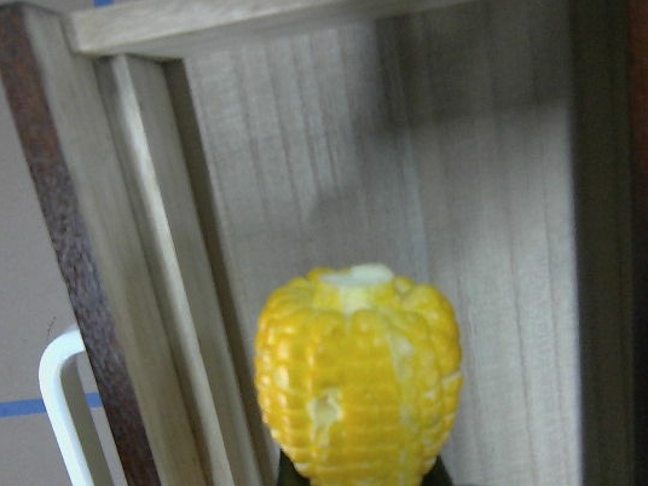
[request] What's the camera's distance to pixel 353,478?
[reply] 4.6 inches
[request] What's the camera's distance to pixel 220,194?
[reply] 7.7 inches
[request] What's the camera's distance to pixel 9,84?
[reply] 4.8 inches
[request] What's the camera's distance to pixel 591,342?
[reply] 8.3 inches
